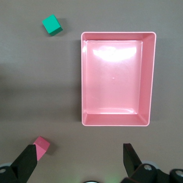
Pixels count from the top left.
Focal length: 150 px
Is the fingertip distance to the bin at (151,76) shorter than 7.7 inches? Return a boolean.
False

